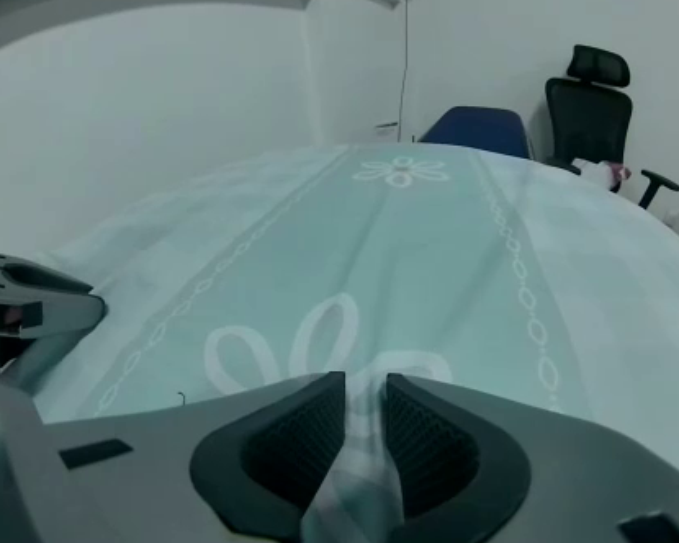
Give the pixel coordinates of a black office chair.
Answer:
(588,102)

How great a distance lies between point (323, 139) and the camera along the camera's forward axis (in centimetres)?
116.5

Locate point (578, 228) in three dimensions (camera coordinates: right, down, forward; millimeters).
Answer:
(242, -41, 184)

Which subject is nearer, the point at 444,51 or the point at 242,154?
the point at 242,154

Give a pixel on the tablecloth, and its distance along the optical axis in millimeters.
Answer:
[393,242], 210 millimeters

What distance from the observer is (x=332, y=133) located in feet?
3.807

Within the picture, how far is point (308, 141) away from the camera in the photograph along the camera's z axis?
1120 millimetres

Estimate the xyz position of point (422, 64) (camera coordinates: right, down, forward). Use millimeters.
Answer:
(475, -1253, 1159)

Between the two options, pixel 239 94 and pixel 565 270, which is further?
pixel 239 94

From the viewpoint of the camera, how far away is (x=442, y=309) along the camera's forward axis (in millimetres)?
150

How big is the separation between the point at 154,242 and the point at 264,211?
15.4 cm

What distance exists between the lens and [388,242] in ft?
0.683

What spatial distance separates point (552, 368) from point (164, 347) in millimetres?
242

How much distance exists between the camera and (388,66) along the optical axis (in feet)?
3.799

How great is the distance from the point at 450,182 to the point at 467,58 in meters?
1.391

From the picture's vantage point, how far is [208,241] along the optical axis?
26.6 centimetres

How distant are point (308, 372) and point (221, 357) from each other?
0.060 metres

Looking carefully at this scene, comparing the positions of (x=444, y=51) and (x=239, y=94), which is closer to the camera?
(x=239, y=94)

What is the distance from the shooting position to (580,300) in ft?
0.414

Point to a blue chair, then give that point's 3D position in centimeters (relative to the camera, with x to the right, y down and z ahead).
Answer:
[475, 131], at (45.1, -47.3, 68.5)
